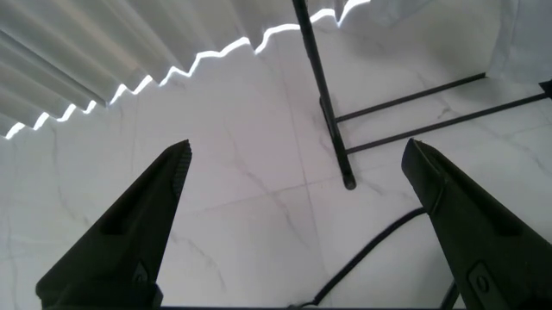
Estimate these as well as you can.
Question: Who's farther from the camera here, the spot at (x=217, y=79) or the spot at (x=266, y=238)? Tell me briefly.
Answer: It would be the spot at (x=217, y=79).

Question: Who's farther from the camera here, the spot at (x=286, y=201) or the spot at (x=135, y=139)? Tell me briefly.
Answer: It would be the spot at (x=135, y=139).

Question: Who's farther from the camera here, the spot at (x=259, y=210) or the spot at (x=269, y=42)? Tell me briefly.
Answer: It would be the spot at (x=269, y=42).

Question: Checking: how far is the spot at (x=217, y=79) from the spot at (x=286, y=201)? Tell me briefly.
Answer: approx 0.71 m

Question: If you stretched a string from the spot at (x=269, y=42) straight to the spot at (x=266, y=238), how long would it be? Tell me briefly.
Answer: That's roughly 0.93 m.

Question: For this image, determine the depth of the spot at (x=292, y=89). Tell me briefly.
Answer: Around 1.23 m.

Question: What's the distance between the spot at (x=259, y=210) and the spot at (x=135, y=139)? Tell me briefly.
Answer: Roughly 0.77 m.

